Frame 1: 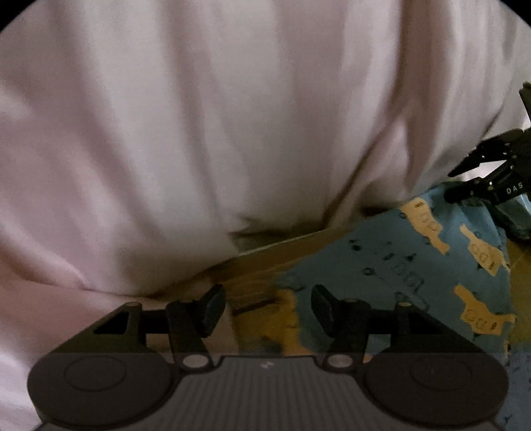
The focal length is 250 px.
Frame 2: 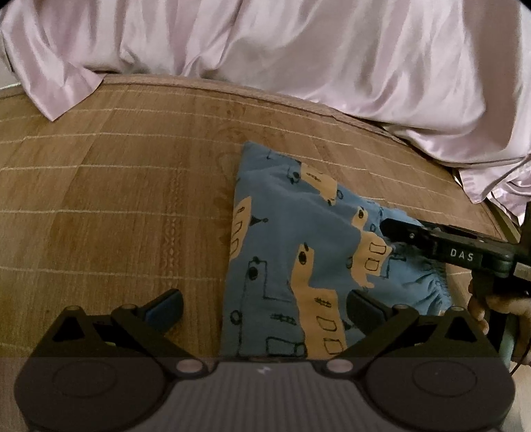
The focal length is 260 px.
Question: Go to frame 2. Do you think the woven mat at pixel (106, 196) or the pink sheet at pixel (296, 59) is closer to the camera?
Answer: The woven mat.

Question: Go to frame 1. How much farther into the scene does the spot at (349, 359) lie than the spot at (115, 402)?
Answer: 0.021 metres.

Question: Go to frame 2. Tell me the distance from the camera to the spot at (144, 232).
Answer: 0.190 metres.

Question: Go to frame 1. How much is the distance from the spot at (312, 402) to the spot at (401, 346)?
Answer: 0.035 metres.

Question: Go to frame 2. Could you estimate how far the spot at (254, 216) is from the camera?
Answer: 0.195 metres.

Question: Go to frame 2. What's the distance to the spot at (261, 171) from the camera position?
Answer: 0.238 metres.

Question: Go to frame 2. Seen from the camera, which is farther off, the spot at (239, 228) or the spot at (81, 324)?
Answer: The spot at (239, 228).

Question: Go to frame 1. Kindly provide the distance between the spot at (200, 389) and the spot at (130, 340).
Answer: 0.032 metres.

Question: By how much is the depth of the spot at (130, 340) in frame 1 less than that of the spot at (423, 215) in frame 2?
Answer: 0.295 metres.

